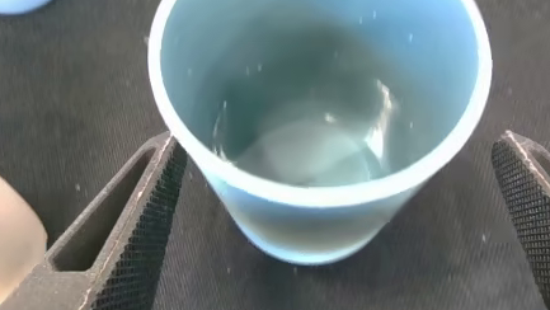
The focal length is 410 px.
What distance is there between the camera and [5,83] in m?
0.207

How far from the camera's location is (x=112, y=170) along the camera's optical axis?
0.608 feet

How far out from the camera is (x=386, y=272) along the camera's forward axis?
6.22 inches

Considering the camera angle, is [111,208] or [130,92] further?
[130,92]

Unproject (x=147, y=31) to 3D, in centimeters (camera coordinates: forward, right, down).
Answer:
(20.8, -6.2, -6.1)

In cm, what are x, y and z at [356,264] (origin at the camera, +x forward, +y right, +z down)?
(16.0, 3.3, 4.4)

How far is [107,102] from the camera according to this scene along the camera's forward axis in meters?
0.199

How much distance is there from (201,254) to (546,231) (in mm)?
122

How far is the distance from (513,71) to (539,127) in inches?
1.20

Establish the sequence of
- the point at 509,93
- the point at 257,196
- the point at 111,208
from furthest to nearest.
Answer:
the point at 509,93 > the point at 111,208 > the point at 257,196

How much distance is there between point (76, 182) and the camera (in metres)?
0.185

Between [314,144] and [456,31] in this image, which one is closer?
[456,31]

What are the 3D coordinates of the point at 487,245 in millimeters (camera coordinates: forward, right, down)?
(158, 85, 36)

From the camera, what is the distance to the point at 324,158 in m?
0.157

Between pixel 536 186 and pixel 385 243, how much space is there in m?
0.073

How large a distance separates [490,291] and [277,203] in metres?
0.123

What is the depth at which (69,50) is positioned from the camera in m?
0.209

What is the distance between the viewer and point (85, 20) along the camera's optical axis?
0.213 meters

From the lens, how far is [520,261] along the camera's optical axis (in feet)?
0.508

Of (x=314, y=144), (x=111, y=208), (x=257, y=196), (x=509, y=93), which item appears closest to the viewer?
(x=257, y=196)

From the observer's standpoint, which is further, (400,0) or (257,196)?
(400,0)

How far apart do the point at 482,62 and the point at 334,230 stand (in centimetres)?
4.7

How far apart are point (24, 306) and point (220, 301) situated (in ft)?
0.300
